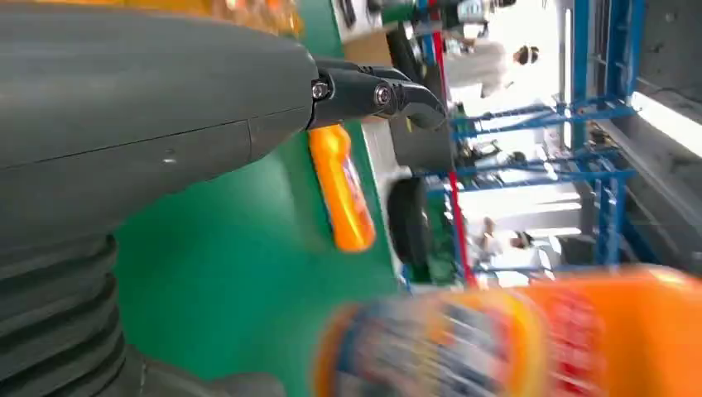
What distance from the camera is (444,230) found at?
309.3cm

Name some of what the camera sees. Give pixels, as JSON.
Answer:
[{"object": "held bottle", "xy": [530, 339]}]

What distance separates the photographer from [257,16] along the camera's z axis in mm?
476
